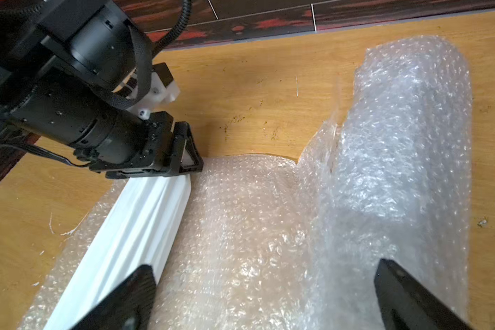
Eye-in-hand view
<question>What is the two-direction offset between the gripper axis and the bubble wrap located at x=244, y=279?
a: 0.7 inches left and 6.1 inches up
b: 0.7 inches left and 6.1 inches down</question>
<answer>b</answer>
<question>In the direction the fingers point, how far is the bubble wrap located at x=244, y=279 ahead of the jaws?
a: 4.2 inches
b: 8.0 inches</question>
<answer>a</answer>
